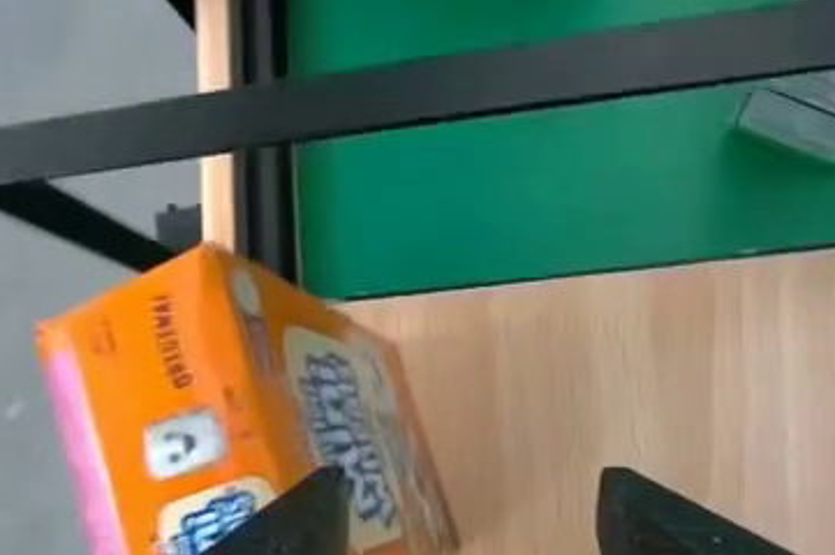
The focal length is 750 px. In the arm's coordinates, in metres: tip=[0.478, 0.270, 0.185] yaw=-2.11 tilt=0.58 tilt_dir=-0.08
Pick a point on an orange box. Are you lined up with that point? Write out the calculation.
Orange box: pixel (239, 417)
Where the gripper would land: (557, 497)
Error right in the picture ≈ -0.042 m
Error up in the picture ≈ 0.013 m
Picture right, in the arm's axes = (cos(yaw), sin(yaw)) = (cos(-2.11), sin(-2.11)) = (-0.513, -0.858)
Picture up, in the arm's axes = (-sin(yaw), cos(yaw)) = (0.858, -0.513)
Move = error right · picture right + error up · picture up = -0.042 · (-0.513, -0.858) + 0.013 · (0.858, -0.513) = (0.033, 0.029) m
New position = tip + move = (0.478, 0.270) + (0.033, 0.029) = (0.511, 0.299) m
Length of the move = √(0.033² + 0.029²) = 0.044 m
Lined up (within 0.02 m)? 0.044 ≥ 0.02, so no
